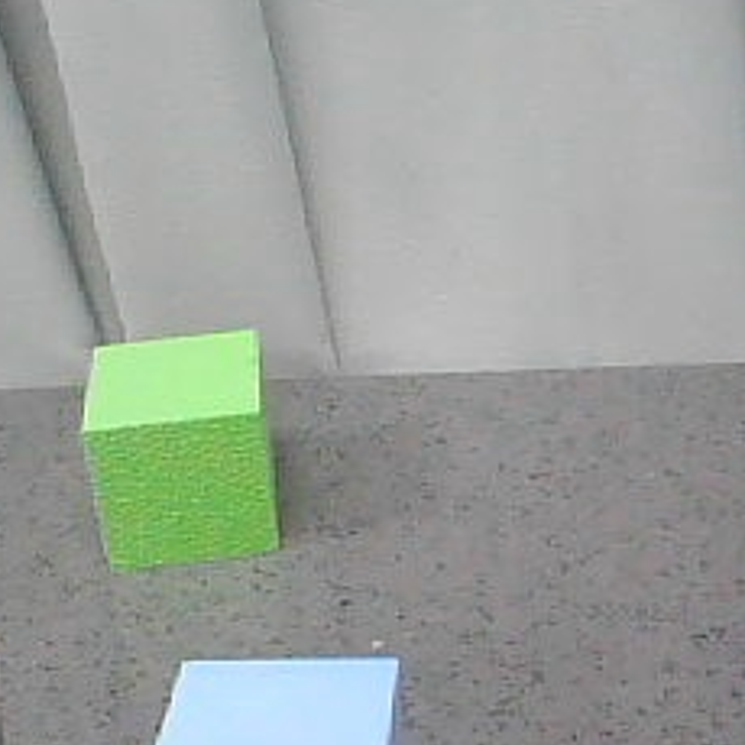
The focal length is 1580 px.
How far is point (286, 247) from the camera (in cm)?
65.7
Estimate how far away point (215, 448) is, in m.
0.553
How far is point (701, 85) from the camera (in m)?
0.629
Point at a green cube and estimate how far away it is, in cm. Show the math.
Location: (176, 406)
Endpoints: (165, 341), (190, 560)
Size in pixels = √((190 − 165)² + (560 − 341)²) = 220 px
True size ≈ 8.1 cm
Depth = focal length × true size ÷ size in pixels = 1580 × 8.1 ÷ 220 = 58.2 cm
